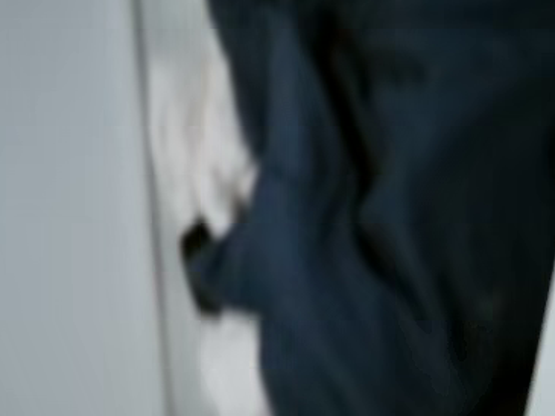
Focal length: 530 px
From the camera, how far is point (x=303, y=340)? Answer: The camera is 24.0 inches from point (x=303, y=340).
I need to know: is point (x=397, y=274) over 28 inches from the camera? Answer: No.
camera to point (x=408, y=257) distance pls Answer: Approximately 17.7 inches.
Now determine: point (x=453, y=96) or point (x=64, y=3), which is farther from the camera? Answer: Looks like point (x=64, y=3).
